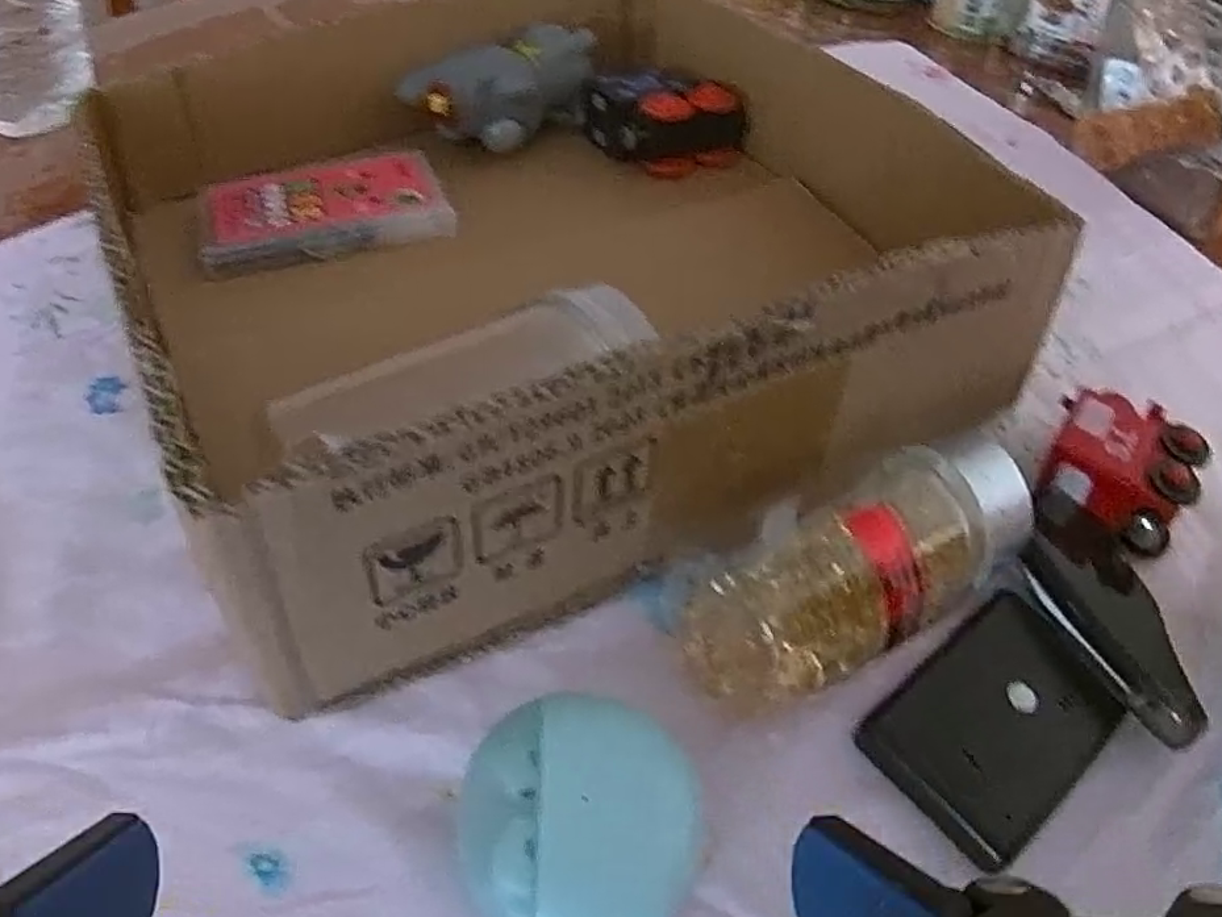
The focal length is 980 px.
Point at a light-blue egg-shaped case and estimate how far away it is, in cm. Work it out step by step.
Pixel: (580, 828)
Opposite edges: (455, 842), (701, 810)
Size in pixels = √((701 − 455)² + (842 − 810)²) = 248 px
True size ≈ 5.0 cm
Distance from the camera = focal length × true size / size in pixels = 980 × 5.0 / 248 = 19.8 cm
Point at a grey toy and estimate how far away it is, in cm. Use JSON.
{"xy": [501, 84], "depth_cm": 32.7}
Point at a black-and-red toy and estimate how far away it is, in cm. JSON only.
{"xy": [666, 117], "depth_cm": 32.6}
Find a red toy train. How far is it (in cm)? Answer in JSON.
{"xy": [1126, 479], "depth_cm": 23.1}
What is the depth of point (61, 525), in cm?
26.6
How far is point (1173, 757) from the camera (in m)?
0.208
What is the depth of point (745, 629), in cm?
20.5
